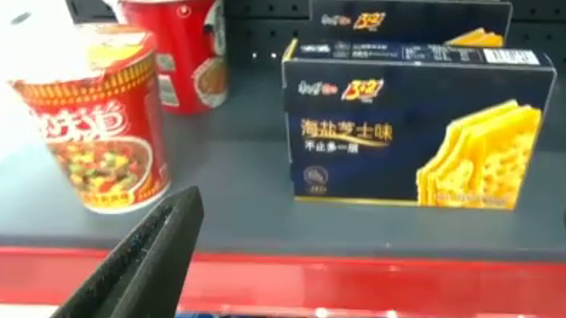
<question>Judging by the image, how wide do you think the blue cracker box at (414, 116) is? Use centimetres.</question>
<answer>About 9.5 centimetres.</answer>
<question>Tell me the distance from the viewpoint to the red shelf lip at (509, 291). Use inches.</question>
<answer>The camera is 10.7 inches from the red shelf lip at (509, 291).</answer>
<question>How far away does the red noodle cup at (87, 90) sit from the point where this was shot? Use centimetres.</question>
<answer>It's about 24.3 centimetres away.</answer>
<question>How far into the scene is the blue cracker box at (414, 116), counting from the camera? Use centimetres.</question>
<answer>26.5 centimetres or so.</answer>
